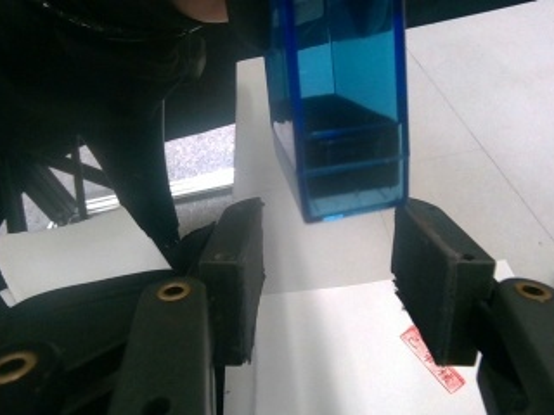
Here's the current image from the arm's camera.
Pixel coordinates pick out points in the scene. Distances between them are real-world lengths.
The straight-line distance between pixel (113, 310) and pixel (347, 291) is 15.0 centimetres.
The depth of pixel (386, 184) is 7.8 centimetres.
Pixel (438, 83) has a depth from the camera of 35.0 centimetres.
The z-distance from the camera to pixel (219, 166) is 147.1 centimetres.
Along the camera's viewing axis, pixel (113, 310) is 24.6 centimetres out.
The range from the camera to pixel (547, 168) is 25.0 centimetres.
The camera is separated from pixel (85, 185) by 148.8 centimetres.
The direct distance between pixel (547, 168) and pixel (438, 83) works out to 13.9 centimetres.
